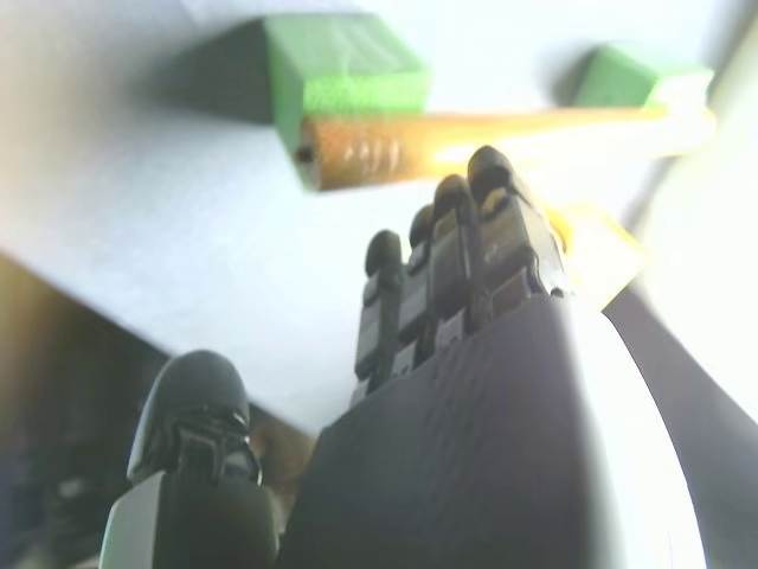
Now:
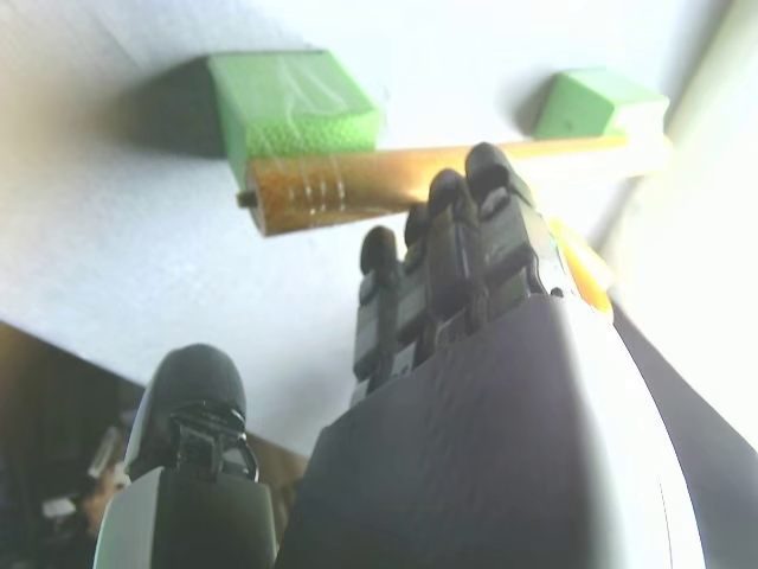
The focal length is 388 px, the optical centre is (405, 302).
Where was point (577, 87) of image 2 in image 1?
[618, 58]
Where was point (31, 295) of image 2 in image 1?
[83, 257]
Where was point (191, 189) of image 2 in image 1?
[238, 155]
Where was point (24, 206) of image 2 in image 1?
[82, 166]
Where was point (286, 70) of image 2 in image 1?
[339, 31]
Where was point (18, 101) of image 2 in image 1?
[83, 58]
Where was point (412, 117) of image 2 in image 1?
[452, 88]
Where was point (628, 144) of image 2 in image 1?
[670, 116]
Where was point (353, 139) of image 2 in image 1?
[406, 97]
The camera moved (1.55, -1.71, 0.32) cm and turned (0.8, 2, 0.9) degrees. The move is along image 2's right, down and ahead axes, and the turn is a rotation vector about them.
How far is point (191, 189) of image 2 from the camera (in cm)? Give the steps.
Same point in image 1: (238, 155)
Lens distortion: small
With the camera's turn undone = (238, 155) rotated by (-0.8, -2, -0.9) degrees = (220, 162)
Disparity in x = 220 - 191 = 29 px
Pixels from centre = 220 - 405 = -185 px
Depth = (focal length * move right - pixels from centre * move ahead) / disparity = (388 * 1.55 - (-185) * 0.32) / 29 = (601.4 - (-59.2)) / 29 = 660.6 / 29 = 22.8 cm
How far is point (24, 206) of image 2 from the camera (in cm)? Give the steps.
Same point in image 1: (82, 166)
Lens distortion: too large to triangulate
Estimated depth ≈ 18.8 cm
